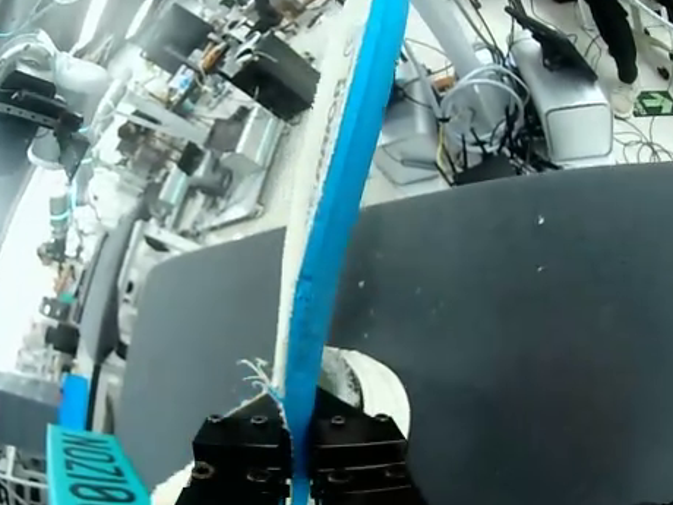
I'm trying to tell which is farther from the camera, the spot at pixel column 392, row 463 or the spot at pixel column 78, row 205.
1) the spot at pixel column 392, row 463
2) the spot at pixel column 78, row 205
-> 2) the spot at pixel column 78, row 205
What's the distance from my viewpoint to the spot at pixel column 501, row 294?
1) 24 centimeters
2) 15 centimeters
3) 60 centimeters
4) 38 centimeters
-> 2) 15 centimeters
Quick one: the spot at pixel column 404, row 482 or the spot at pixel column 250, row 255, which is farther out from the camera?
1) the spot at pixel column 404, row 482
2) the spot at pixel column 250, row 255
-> 2) the spot at pixel column 250, row 255
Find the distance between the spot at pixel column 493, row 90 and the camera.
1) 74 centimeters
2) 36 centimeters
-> 1) 74 centimeters
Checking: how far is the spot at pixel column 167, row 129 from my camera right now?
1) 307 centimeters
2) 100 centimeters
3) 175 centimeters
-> 3) 175 centimeters
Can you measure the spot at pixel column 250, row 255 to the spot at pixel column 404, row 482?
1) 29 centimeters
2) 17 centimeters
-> 1) 29 centimeters
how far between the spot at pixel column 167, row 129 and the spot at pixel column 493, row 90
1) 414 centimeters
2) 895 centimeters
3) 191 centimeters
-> 3) 191 centimeters
